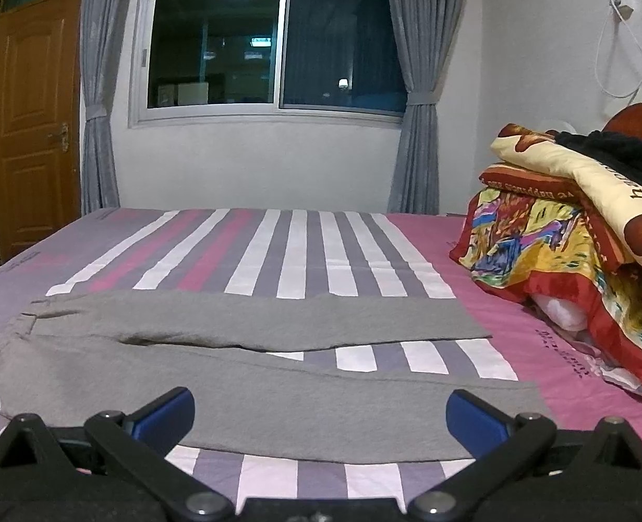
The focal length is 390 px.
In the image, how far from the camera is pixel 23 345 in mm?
459

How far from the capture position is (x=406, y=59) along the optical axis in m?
1.908

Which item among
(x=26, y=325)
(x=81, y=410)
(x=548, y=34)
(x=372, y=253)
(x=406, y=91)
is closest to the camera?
(x=81, y=410)

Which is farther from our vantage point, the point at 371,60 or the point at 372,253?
the point at 371,60

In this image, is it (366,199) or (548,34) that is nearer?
(548,34)

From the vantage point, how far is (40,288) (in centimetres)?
69.6

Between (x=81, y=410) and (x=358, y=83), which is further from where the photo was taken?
(x=358, y=83)

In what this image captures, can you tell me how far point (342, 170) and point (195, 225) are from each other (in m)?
1.134

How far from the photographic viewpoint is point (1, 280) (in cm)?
71.2

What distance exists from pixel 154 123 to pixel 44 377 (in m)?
1.894

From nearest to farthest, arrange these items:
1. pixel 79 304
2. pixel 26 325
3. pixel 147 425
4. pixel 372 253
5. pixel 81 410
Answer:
pixel 147 425
pixel 81 410
pixel 26 325
pixel 79 304
pixel 372 253

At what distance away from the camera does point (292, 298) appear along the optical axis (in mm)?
710

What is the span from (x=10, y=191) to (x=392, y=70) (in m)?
2.492

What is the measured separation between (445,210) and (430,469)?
2075mm

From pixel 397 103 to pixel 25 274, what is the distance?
6.658 feet

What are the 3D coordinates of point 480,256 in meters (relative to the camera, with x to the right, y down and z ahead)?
(0.421, -0.018, 0.966)

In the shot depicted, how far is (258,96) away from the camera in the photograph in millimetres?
2043

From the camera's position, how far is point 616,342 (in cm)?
51.8

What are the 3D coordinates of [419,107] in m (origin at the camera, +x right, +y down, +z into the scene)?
(0.543, -0.870, 2.001)

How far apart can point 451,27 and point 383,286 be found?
1899 mm

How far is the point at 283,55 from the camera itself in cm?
198.3

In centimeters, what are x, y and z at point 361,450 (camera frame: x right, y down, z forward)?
(4.2, 19.4, 36.3)

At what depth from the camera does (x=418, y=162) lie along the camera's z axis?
207.1 cm
